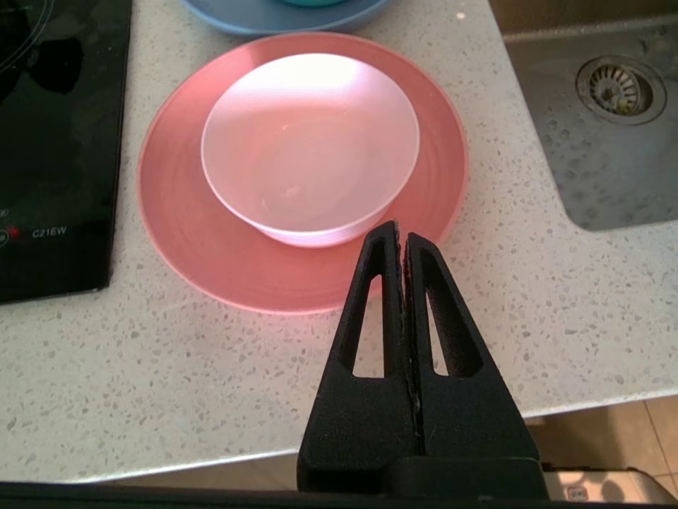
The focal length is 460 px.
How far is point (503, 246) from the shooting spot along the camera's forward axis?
271 mm

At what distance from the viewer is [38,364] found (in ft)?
0.864

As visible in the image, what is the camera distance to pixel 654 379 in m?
0.237

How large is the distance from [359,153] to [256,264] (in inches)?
3.51

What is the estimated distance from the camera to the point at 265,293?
0.802ft

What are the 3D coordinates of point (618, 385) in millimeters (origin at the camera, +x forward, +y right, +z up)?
(236, 149, -70)

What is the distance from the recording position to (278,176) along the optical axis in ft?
0.917

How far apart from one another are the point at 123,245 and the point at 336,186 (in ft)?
0.455

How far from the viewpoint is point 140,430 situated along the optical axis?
244 mm

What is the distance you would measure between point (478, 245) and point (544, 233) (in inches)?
1.63

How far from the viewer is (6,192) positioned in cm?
30.7

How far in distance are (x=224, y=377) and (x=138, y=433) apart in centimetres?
5.3

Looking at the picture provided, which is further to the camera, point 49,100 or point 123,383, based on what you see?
point 49,100

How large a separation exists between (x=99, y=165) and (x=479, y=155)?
25.2 centimetres

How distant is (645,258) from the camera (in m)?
0.264

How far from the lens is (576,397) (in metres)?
0.235

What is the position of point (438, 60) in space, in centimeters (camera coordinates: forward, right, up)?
(33.3, 7.3, 14.2)

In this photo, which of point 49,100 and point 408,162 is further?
point 49,100

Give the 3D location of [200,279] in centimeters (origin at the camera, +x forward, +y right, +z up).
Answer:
(24.4, -7.3, -1.3)

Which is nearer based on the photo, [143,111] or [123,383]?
[123,383]

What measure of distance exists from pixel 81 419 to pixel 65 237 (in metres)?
0.112
